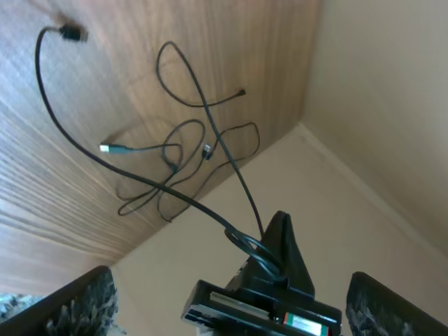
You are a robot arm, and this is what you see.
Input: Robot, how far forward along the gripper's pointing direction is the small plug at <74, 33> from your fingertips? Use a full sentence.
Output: To be level with the small plug at <74, 33>, the gripper must still advance 0.298m.
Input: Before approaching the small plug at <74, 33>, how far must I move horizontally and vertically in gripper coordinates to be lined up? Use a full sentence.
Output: The in-plane displacement from the gripper axis to the small plug at <74, 33> amounts to 0.174m to the left and 0.062m up.
